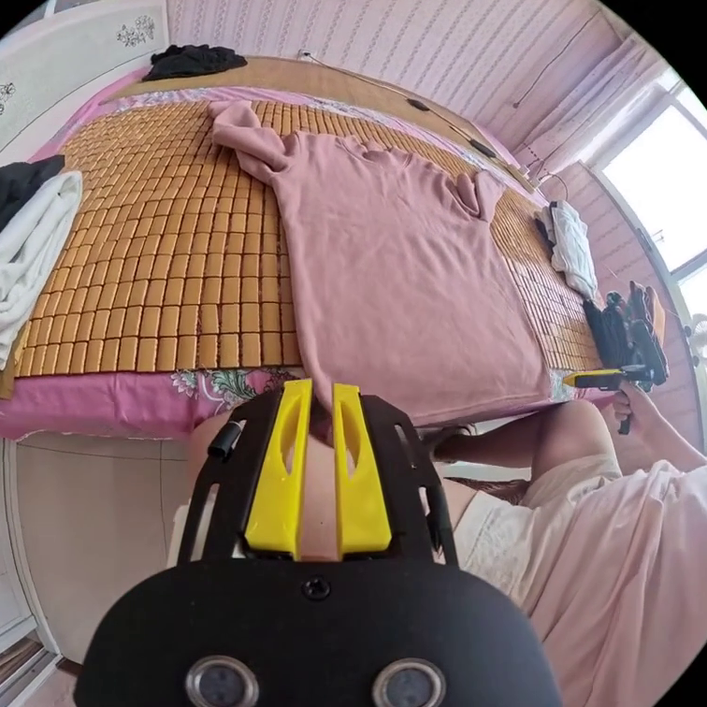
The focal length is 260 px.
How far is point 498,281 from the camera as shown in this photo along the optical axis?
1.794 feet

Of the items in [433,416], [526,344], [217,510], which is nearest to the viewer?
[217,510]

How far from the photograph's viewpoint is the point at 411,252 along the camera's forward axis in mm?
457

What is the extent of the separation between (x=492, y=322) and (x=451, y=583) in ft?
1.69

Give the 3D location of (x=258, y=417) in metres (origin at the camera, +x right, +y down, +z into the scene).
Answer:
(-0.035, 0.023, 0.092)

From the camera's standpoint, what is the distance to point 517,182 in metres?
1.13

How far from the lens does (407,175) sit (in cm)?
58.4

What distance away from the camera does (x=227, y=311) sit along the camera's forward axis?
0.979 feet

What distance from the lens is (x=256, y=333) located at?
0.996 feet

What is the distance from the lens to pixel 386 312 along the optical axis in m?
0.38

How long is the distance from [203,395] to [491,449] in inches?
33.55

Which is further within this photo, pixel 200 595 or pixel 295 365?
pixel 295 365

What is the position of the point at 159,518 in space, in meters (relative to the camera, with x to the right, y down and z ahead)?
(-0.620, 0.521, 0.594)

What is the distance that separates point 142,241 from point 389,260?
0.38 meters

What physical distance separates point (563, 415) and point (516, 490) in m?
0.27

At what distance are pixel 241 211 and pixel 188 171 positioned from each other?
0.594ft

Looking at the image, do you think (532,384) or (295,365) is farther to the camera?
(532,384)

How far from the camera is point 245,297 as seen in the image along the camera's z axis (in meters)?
0.31

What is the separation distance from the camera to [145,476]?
62.7cm

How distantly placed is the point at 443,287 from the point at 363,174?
12.27 inches

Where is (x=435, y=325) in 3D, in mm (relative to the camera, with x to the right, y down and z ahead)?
(129, -45, 410)

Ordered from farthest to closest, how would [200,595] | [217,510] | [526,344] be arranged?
[526,344] → [217,510] → [200,595]

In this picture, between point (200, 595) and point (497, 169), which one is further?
point (497, 169)
